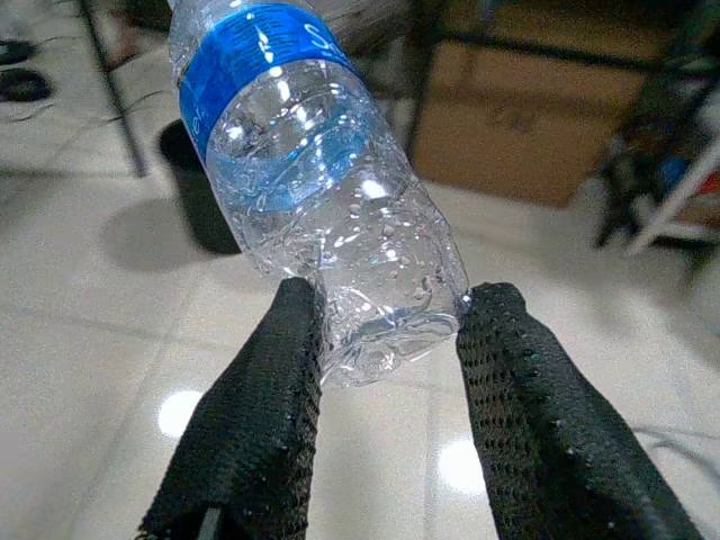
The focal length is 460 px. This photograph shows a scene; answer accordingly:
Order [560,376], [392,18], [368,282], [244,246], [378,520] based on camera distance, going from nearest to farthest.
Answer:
[560,376], [368,282], [244,246], [378,520], [392,18]

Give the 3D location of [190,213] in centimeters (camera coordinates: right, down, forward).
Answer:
(-36.9, -11.0, 99.4)

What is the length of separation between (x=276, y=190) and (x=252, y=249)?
0.76 inches

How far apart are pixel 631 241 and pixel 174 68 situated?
51.30 inches

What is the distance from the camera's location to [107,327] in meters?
0.933

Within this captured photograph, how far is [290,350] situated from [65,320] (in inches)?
41.63

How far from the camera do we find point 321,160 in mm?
113

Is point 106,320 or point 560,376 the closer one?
point 560,376

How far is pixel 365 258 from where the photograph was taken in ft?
0.351

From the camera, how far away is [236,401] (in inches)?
2.41

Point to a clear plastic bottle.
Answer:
[314,179]

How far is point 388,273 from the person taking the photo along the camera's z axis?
10.6cm

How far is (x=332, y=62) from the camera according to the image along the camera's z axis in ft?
0.412

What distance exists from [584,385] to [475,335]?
0.029 m

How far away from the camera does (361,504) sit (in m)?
0.756

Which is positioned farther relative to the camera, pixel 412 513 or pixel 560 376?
pixel 412 513

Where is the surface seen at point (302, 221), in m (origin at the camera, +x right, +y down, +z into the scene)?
(-0.014, -0.010, 0.112)

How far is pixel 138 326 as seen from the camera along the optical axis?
3.087ft
